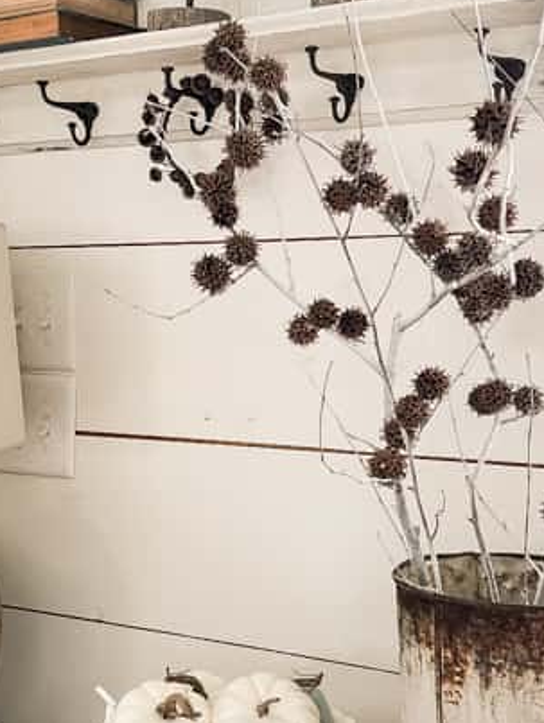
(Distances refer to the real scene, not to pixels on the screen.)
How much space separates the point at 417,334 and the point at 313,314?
0.35 metres

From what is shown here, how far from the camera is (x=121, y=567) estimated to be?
161 cm

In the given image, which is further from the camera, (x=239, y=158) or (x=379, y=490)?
(x=379, y=490)

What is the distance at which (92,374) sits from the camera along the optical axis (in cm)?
163

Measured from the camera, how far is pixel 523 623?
3.32ft

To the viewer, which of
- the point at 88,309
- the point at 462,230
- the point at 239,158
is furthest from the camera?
the point at 88,309

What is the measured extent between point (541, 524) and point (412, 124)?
1.37ft

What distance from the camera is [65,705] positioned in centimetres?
165

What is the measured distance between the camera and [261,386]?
148 centimetres

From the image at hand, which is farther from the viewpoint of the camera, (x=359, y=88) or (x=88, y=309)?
(x=88, y=309)

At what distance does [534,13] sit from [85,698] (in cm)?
95

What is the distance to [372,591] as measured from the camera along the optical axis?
1.41 meters

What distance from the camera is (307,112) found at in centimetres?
143

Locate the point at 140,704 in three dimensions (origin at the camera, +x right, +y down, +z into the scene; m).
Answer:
(-0.12, 0.30, 1.20)

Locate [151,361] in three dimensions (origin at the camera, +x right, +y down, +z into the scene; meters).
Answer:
(-0.14, 0.00, 1.57)

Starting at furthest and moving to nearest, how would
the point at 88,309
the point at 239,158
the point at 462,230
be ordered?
the point at 88,309
the point at 462,230
the point at 239,158

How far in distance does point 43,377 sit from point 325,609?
475 mm

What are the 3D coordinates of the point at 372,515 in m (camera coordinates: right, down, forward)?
(0.10, 0.16, 1.41)

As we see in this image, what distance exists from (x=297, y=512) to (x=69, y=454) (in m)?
0.34

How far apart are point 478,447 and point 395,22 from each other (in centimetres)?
42

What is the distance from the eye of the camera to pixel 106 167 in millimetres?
1605

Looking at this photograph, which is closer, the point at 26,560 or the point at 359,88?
the point at 359,88

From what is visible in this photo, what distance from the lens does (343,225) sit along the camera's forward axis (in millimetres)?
1411
